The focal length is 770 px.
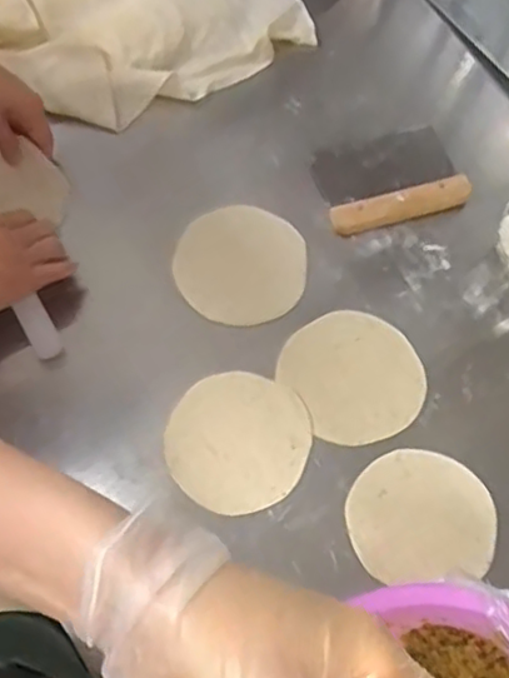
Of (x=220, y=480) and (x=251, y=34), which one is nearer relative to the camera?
(x=220, y=480)

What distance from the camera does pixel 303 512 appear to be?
66.9cm

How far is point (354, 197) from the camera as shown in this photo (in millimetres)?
808

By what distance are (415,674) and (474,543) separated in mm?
421

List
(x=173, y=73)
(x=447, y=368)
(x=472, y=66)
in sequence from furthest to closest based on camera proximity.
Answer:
(x=472, y=66) → (x=173, y=73) → (x=447, y=368)

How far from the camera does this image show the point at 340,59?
900 millimetres

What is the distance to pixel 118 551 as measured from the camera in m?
0.248

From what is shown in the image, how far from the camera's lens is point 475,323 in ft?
2.549

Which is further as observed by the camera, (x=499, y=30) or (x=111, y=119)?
(x=499, y=30)

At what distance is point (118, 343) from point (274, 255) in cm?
17.8

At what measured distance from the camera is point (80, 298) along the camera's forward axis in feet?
2.576

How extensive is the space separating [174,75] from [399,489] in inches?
19.77

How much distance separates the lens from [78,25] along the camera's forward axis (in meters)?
0.872

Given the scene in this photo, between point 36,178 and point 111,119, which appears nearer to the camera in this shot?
point 36,178

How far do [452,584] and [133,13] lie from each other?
0.692 meters

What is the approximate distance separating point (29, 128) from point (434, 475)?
52.0 cm

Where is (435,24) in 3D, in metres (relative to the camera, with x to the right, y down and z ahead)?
(0.247, -0.426, 1.075)

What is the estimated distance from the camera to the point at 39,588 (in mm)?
280

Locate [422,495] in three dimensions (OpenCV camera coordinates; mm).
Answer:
(150, 141, 675)

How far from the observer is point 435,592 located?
0.542 meters

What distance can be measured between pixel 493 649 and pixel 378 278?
0.365 meters

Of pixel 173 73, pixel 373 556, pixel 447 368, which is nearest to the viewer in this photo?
pixel 373 556

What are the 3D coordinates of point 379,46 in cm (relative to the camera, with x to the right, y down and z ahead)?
(17.8, -41.1, 111.7)
